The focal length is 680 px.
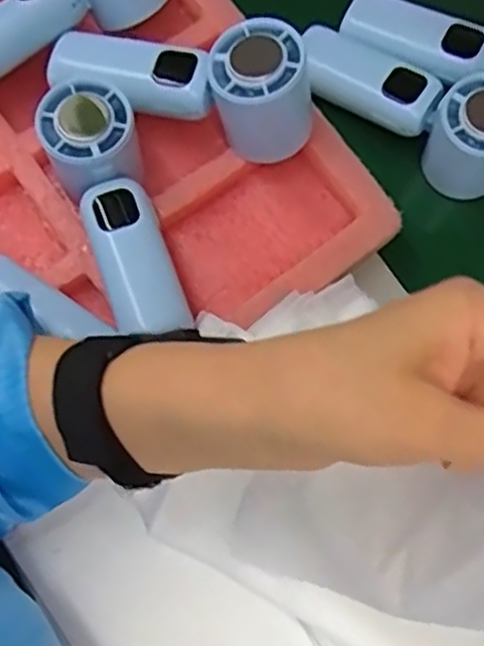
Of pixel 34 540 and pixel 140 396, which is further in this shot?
pixel 34 540

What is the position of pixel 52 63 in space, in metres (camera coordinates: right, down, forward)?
(-0.108, -0.146, 0.412)

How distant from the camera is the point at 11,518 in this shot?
0.33 metres

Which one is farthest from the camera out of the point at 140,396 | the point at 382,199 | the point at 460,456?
the point at 382,199

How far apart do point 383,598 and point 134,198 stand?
0.24 metres

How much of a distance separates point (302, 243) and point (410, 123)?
0.332 ft

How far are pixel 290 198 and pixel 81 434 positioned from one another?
221 mm

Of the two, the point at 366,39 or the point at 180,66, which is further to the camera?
the point at 366,39

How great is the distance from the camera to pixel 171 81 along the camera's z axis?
40.2cm

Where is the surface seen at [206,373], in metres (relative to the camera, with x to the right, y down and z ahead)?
(-0.012, 0.019, 0.239)

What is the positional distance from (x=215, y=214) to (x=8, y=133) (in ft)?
0.43

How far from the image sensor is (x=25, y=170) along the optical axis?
419 millimetres

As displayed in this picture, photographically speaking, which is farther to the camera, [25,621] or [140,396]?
[25,621]

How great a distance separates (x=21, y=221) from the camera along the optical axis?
1.398 feet

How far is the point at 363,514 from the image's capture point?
0.30 m

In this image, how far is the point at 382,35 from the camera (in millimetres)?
461

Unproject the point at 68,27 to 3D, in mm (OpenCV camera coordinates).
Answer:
(-101, -169, 422)

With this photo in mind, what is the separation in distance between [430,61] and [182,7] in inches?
6.22

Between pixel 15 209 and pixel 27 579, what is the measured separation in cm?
22.3

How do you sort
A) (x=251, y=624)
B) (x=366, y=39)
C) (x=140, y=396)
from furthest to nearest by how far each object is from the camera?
(x=366, y=39)
(x=251, y=624)
(x=140, y=396)

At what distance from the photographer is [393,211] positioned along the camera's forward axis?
0.42 meters

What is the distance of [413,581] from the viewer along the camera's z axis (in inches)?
10.37

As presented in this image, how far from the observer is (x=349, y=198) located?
0.42m
